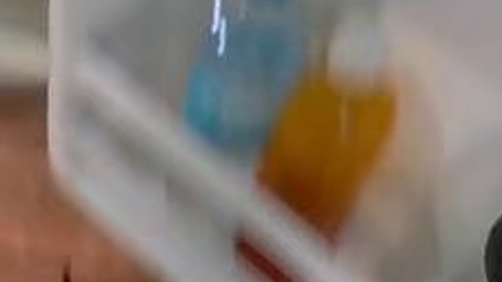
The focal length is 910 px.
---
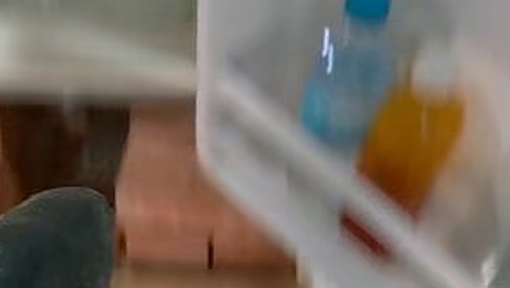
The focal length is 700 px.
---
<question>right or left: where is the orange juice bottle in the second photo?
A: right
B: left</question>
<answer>A</answer>
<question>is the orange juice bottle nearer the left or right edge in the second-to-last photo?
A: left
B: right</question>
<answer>B</answer>
